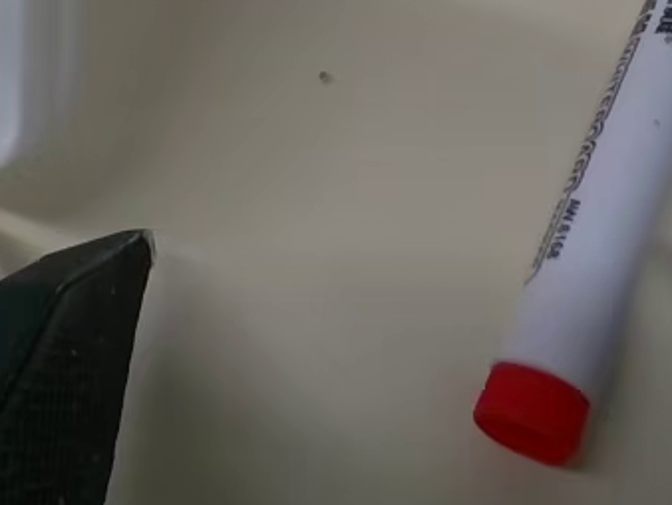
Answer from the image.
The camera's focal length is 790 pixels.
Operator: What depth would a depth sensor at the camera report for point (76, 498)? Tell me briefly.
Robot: Roughly 0.078 metres from the viewpoint.
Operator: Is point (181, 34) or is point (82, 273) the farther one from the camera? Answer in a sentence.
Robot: That would be point (181, 34).
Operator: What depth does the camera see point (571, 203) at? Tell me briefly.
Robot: Roughly 0.115 metres from the viewpoint.
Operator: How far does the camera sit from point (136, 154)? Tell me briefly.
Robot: Somewhere near 0.124 metres.
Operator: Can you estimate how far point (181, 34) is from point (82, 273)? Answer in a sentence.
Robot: I'd say 0.066 metres.
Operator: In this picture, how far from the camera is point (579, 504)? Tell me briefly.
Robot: Looks like 0.102 metres.
